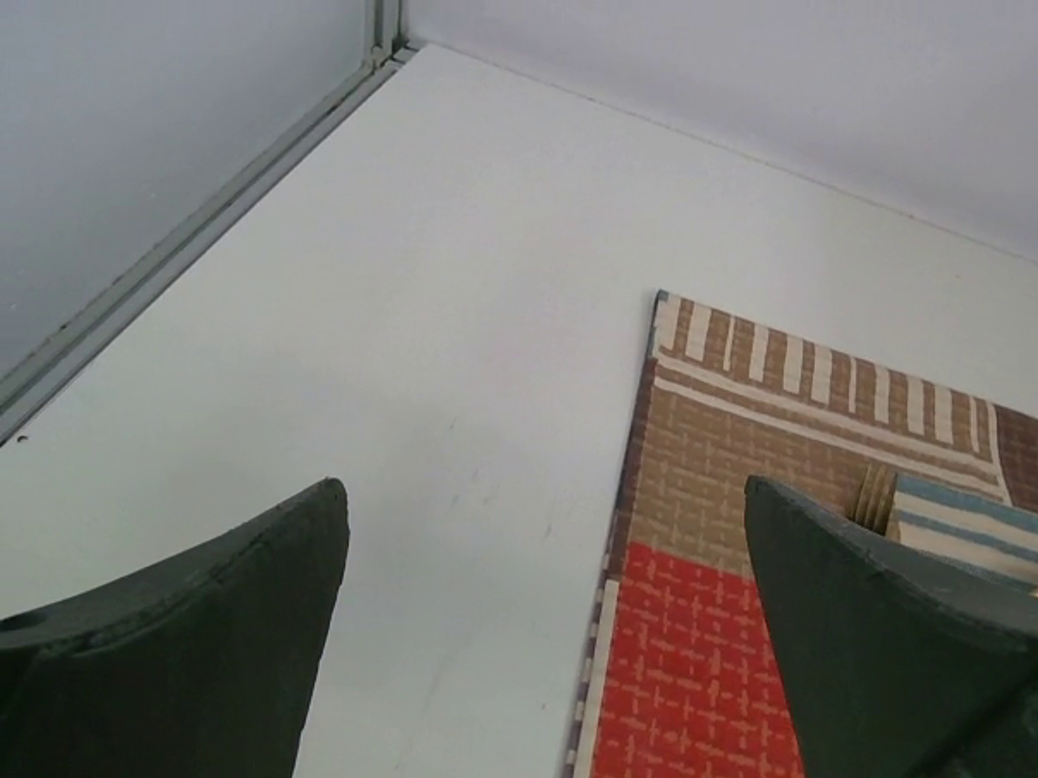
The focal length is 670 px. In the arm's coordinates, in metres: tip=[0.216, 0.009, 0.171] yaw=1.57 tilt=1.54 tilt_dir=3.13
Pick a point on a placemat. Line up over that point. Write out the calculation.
Placemat: pixel (681, 730)
Spot straight below the gripper: (467, 700)
Offset right in the picture ≈ 0.094 m
Offset up in the picture ≈ -0.008 m
Picture right, in the arm's axes = (cos(yaw), sin(yaw)) = (cos(1.57), sin(1.57)) = (0.001, 1.000)
Picture up, in the arm's axes = (-sin(yaw), cos(yaw)) = (-1.000, 0.001)
Move = offset right × picture right + offset up × picture up = 0.094 × (0.001, 1.000) + (-0.008) × (-1.000, 0.001) = (0.008, 0.094) m
Target = tip + move = (0.216, 0.009) + (0.008, 0.094) = (0.224, 0.103) m
Length of the move = √(0.008² + 0.094²) = 0.094 m
Lined up before moving (within 0.02 m)? 0.094 ≥ 0.02, so no
